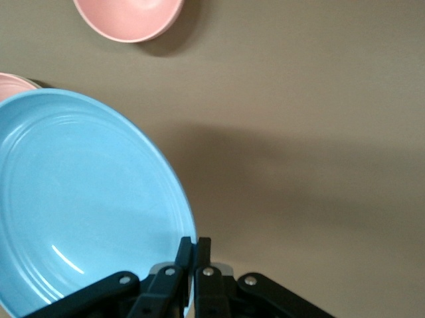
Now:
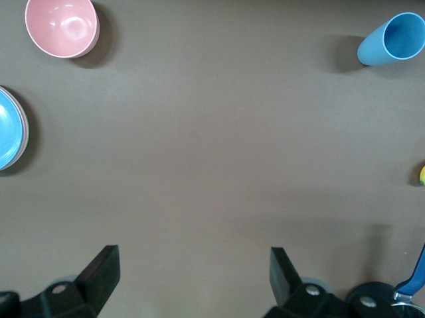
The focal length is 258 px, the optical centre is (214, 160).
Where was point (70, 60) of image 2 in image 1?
[134, 45]
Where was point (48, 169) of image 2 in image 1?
hidden
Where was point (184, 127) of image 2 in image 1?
[303, 153]
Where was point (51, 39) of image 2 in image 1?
[108, 11]
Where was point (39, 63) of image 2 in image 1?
[90, 49]
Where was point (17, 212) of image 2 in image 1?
hidden
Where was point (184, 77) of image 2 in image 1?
[314, 73]
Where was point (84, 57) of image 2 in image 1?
[156, 40]
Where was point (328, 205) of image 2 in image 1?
out of view
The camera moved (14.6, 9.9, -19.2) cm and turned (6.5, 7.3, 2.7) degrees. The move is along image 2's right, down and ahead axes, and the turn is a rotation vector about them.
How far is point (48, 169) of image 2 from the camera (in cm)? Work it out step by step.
Same point in image 1: hidden, so can't triangulate
Depth by eye ~ 58.3 cm
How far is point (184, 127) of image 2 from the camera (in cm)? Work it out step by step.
Same point in image 1: (303, 153)
Lens distortion: small
Without the rotation = (303, 153) rotated by (-6.5, -7.3, -2.7) degrees = (268, 179)
Disparity in x = 268 - 184 = 84 px
Pixels from centre = 268 - 214 = 54 px
Depth = (focal length * move right - pixels from centre * move ahead) / disparity = (258 * 14.6 - 54 * (-19.2)) / 84 = (3766.8 - (-1036.8)) / 84 = 4803.6 / 84 = 57.2 cm
